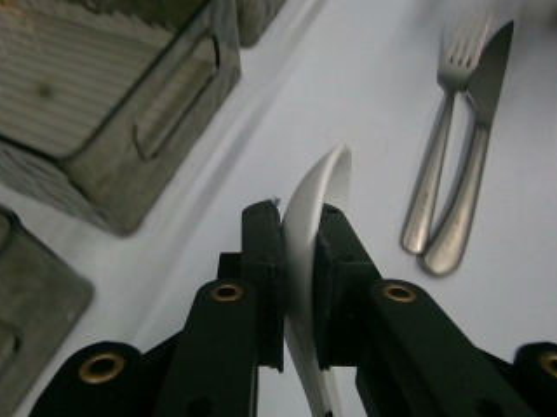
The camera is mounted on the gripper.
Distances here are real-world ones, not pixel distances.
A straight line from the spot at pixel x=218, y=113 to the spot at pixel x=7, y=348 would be 18.0 cm long.
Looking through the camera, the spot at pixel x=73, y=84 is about 27.4 cm away.
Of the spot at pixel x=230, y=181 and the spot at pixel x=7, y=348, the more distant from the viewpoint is the spot at pixel x=230, y=181.
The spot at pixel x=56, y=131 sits 25.2 cm from the camera.
